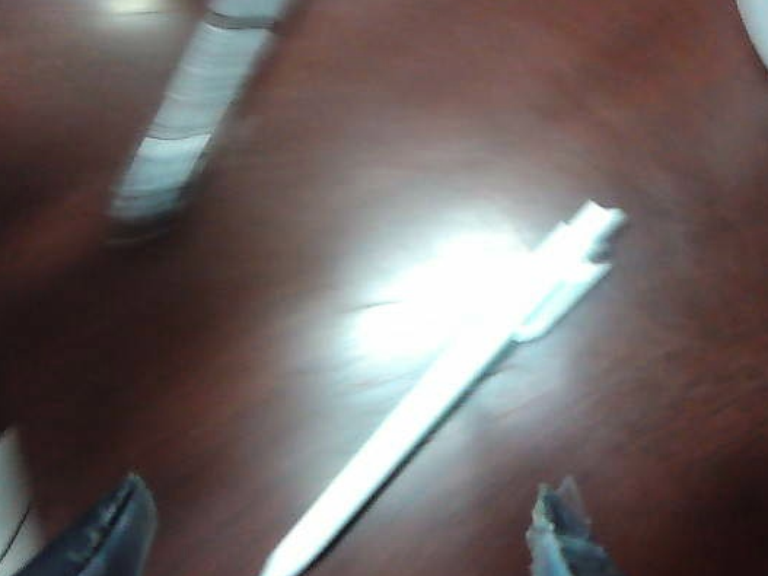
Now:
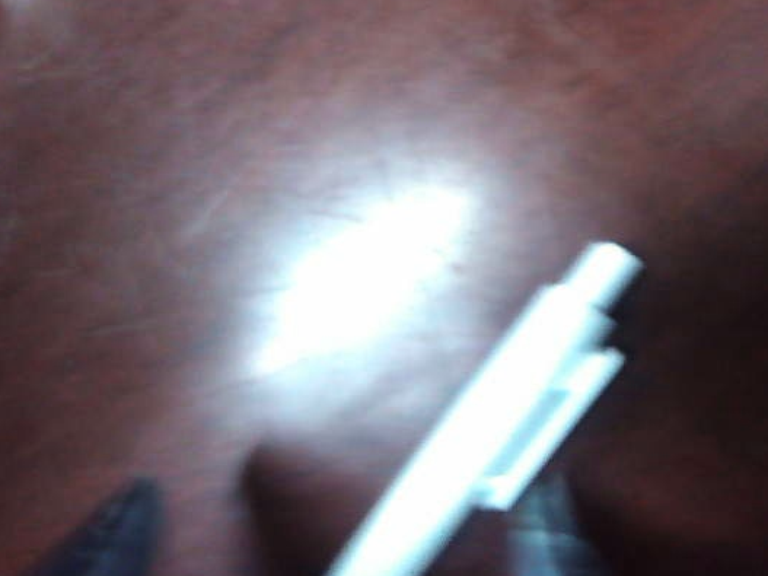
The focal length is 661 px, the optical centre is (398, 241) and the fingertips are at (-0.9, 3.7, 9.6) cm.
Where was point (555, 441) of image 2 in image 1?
[561, 310]
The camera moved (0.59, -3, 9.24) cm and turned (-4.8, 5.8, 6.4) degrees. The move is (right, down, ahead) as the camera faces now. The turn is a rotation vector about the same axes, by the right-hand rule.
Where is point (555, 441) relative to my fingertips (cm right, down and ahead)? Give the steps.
Match in image 1: (561, 310)
Lens distortion: small
With the camera's turn undone = (561, 310) rotated by (4.8, -5.8, -6.4) degrees = (495, 239)
Parallax in y = 239 - 441 = -202 px
Pixels from centre = 239 - 241 = -2 px
Depth = (focal length · move down - pixels from centre · move ahead) / parallax = (661 · (-3) - (-2) · 9.24) / (-202) = (-1983 - (-18.48)) / (-202) = -1964.52 / (-202) = 9.7 cm
Right of the camera = (x - centre x) · depth / focal length = (555 - 398) · 9.7 / 661 = 2.3 cm
Down from the camera = (y - centre y) · depth / focal length = (441 - 241) · 9.7 / 661 = 2.9 cm
Offset = (right, down, depth) - fingertips = (2.3, 2.9, 9.7) - (-0.9, 3.7, 9.6) = (3.2, -0.8, 0.1) cm
Is that point where the fingertips would close? maybe
